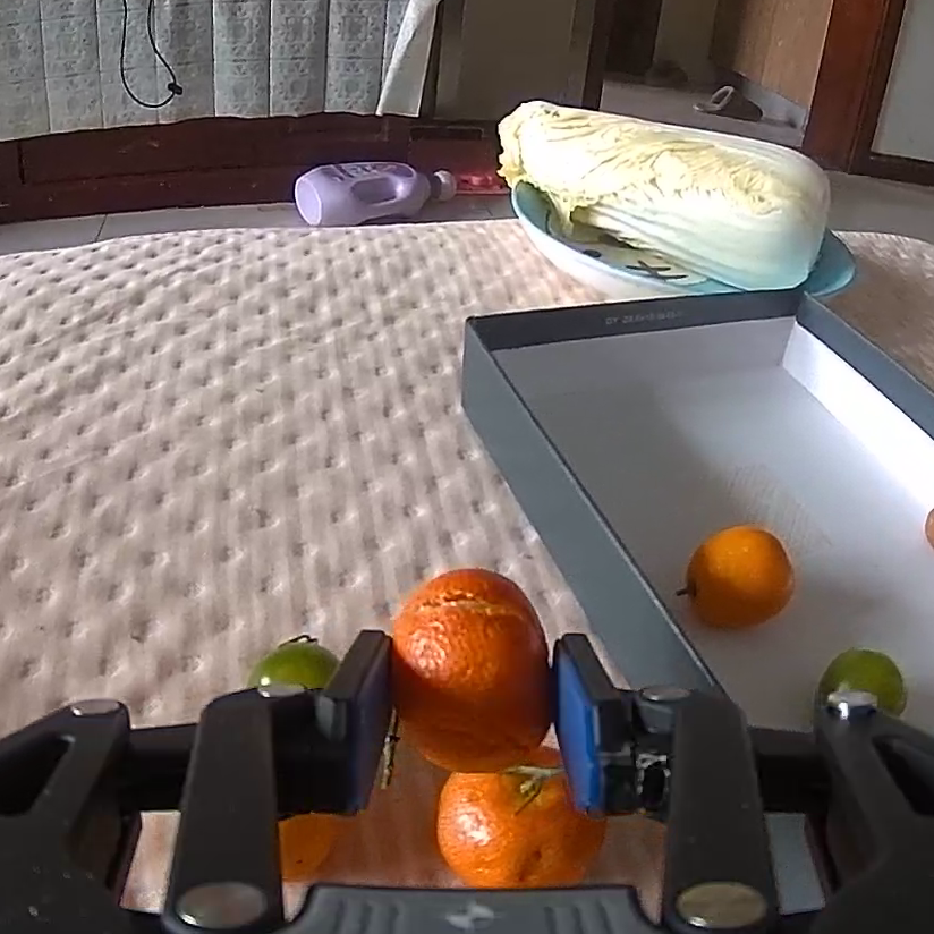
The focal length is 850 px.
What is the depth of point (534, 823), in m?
0.171
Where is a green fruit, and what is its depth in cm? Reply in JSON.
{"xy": [869, 663], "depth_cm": 21.4}
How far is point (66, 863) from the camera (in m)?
0.060
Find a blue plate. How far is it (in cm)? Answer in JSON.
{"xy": [599, 269], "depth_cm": 39.5}
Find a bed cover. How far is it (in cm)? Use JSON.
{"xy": [44, 478], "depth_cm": 28.5}
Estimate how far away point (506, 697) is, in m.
0.137
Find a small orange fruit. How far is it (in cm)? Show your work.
Position in the image: (737, 582)
Edge pixels: (690, 602), (786, 553)
Apparent size = √((786 - 690)² + (602 - 553)²) = 108 px
Physical size ≈ 3.3 cm
Depth = focal length · physical size / apparent size = 850 · 3.3 / 108 = 26.0 cm
